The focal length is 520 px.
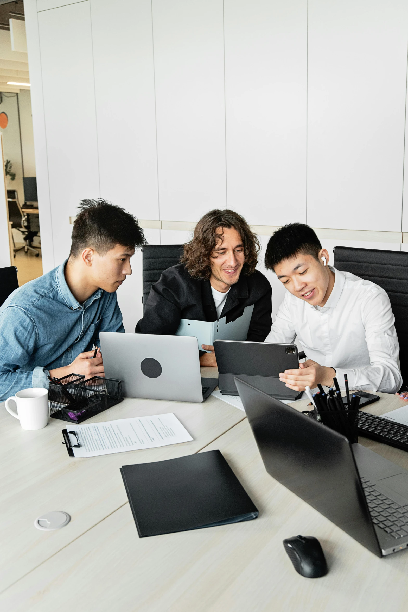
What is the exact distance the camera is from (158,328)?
229 cm

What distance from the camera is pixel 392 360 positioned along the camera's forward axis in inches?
72.1

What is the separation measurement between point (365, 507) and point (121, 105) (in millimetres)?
4274

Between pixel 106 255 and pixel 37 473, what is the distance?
2.97 feet

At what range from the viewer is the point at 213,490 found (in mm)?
1150

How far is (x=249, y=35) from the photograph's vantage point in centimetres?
370

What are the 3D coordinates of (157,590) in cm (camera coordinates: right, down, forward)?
(-8, 48, 88)

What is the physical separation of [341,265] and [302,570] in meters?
1.68

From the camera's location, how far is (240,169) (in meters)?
3.94

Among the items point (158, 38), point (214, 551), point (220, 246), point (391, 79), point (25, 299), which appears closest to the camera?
point (214, 551)

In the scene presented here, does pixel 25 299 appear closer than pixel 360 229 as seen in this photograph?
Yes

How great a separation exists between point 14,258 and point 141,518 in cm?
864

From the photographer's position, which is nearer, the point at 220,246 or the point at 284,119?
the point at 220,246

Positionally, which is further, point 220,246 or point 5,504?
point 220,246

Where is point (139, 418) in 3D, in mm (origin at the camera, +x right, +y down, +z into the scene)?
(-191, 332, 1548)

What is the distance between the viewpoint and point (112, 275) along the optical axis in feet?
6.45

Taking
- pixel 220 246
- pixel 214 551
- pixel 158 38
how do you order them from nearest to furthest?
pixel 214 551 < pixel 220 246 < pixel 158 38

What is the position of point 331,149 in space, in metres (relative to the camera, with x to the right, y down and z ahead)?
(0.86, -1.04, 3.49)

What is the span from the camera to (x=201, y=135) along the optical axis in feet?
13.4

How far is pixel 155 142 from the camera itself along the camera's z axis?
4.36 metres

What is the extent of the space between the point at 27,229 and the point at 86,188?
5.71 meters

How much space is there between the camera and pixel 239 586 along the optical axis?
2.89ft

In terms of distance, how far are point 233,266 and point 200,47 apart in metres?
2.48
